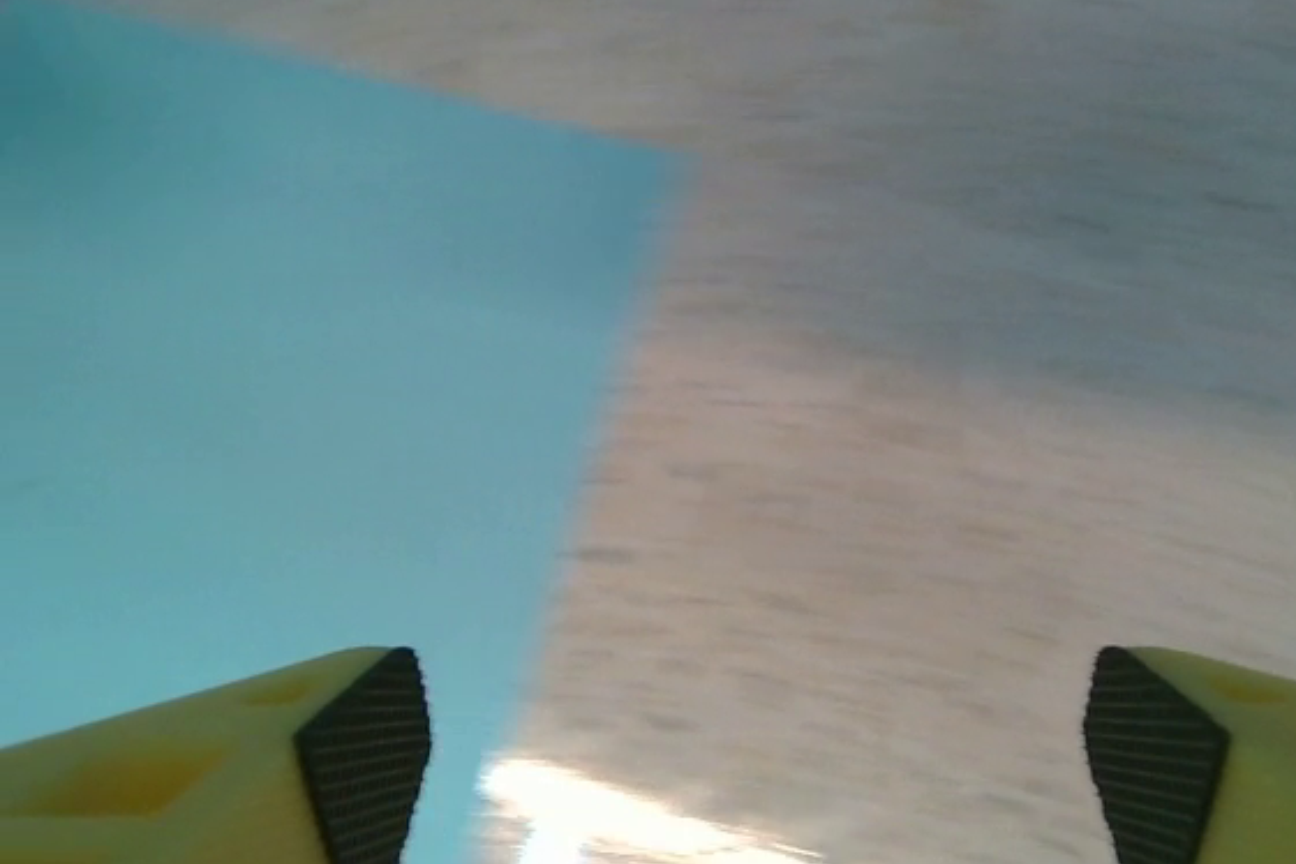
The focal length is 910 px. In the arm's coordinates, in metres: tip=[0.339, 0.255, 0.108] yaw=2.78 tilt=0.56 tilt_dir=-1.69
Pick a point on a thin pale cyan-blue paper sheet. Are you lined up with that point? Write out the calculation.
Thin pale cyan-blue paper sheet: at (315, 306)
Spot straight below the gripper: (824, 560)
Offset right in the picture: about -0.119 m
Offset up in the picture: about 0.058 m
Picture right, in the arm's axes = (cos(yaw), sin(yaw)) = (cos(2.78), sin(2.78)) = (-0.935, 0.354)
Picture up, in the arm's axes = (-sin(yaw), cos(yaw)) = (-0.354, -0.935)
Move = offset right * picture right + offset up * picture up = -0.119 * (-0.935, 0.354) + 0.058 * (-0.354, -0.935) = (0.091, -0.096) m
New position = tip + move = (0.339, 0.255) + (0.091, -0.096) = (0.430, 0.159) m
Distance to move = sqrt(0.091^2 + (-0.096)^2) = 0.132 m
Lined up (within 0.02 m)? 0.132 >= 0.02, so no
